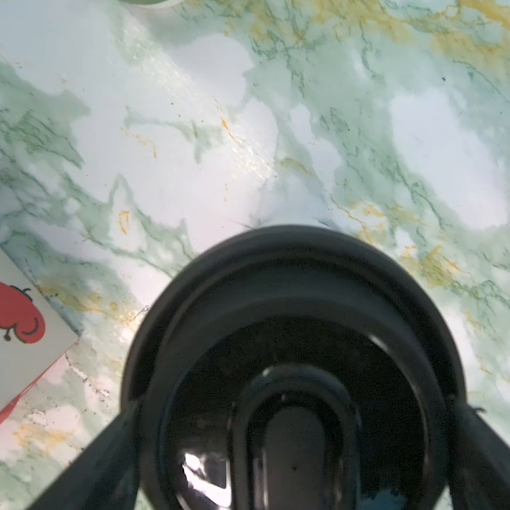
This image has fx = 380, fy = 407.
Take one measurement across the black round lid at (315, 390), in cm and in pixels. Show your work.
True size ~ 8.5 cm
Edge pixels: (122, 390), (463, 390)
Size in the image = 463 - 122 = 341 px
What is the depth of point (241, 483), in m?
0.079
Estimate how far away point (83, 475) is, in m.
0.075
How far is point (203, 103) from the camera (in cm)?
19.5
